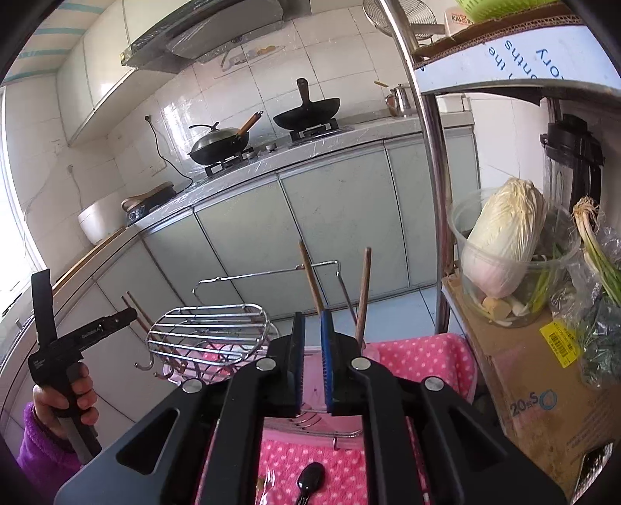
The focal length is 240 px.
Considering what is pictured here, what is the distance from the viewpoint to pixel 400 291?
1.07 meters

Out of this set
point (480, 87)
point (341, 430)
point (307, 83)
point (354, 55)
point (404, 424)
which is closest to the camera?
point (404, 424)

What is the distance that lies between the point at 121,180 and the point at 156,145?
47.5 cm

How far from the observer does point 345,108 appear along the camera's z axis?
1.14 metres

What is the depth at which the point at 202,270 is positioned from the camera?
1066mm

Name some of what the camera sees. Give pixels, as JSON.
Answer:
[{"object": "cardboard box", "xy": [543, 373]}, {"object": "wire rack", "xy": [212, 330]}]

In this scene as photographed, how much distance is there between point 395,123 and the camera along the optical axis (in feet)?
2.26

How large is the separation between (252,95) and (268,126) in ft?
0.73

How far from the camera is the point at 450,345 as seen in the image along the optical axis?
32.1cm

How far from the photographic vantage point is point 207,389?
2.54 inches

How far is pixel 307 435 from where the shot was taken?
255 millimetres

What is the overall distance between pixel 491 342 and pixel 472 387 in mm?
80

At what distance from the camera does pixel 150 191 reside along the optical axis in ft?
3.15

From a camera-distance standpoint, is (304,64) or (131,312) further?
(304,64)

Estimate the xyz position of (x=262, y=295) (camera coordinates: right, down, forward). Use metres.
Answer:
(-0.235, 0.187, 1.123)

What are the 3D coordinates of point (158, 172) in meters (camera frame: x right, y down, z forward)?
(-1.080, -0.586, 1.358)

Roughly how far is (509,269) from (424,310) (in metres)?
0.82

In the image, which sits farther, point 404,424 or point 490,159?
point 490,159
